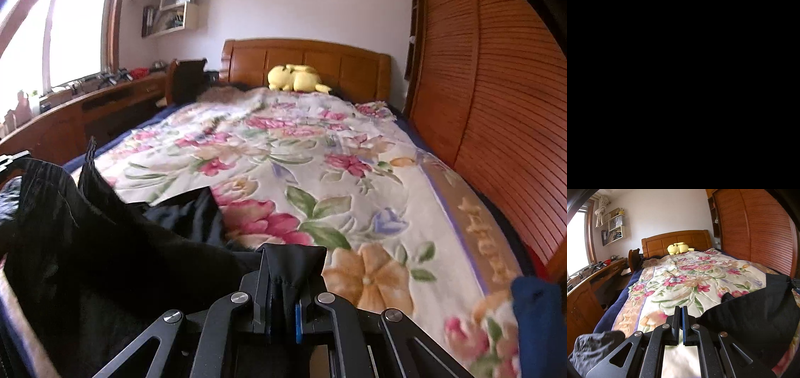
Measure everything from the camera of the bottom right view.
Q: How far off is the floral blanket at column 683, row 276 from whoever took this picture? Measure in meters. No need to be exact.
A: 0.76 m
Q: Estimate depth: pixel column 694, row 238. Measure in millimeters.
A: 1637 mm
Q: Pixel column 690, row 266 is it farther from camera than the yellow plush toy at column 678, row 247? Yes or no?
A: no
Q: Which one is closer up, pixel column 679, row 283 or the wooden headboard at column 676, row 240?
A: pixel column 679, row 283
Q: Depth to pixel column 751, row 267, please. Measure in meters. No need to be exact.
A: 0.64 m
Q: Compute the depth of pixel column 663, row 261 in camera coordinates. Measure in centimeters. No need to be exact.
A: 135 cm
